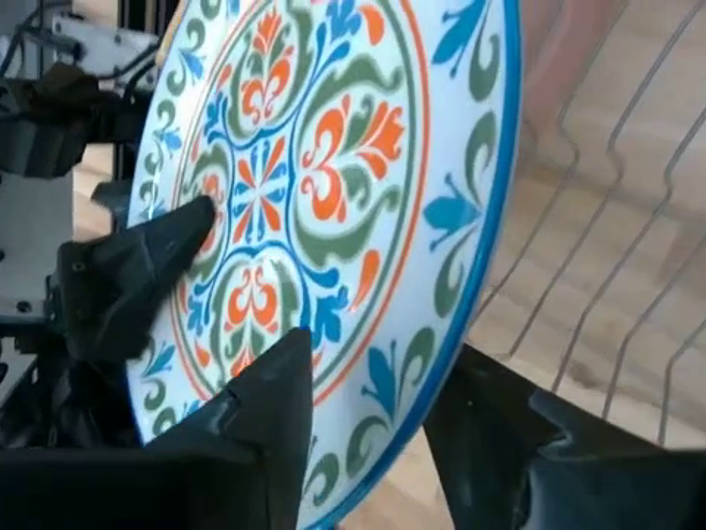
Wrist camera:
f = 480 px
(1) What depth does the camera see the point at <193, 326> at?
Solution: 18.9 centimetres
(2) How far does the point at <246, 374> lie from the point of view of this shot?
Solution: 7.7 centimetres
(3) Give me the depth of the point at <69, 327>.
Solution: 19.5 centimetres
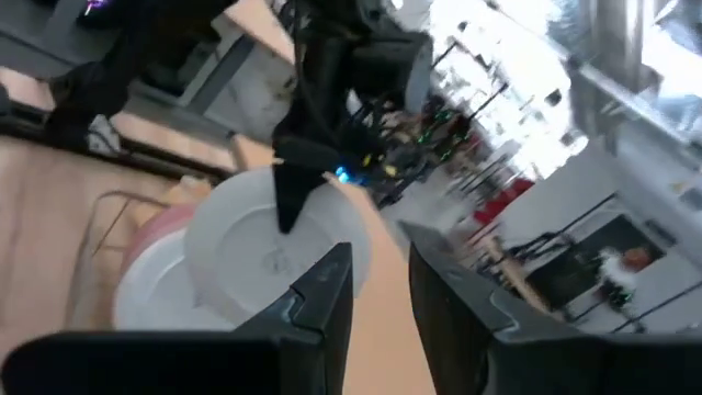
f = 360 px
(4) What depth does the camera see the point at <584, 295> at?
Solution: 254.5 centimetres
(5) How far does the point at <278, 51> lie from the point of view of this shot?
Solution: 202.3 centimetres
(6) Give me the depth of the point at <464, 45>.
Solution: 433.4 centimetres
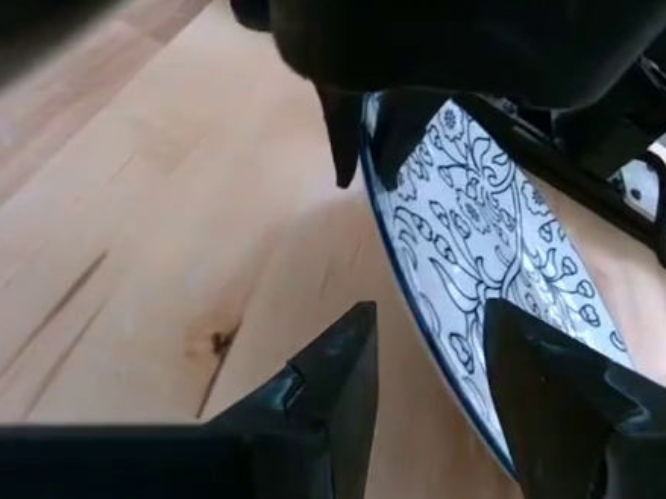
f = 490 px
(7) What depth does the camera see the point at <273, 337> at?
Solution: 18.8 centimetres
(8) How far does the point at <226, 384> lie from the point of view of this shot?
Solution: 17.2 centimetres
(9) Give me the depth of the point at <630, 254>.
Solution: 33.8 centimetres
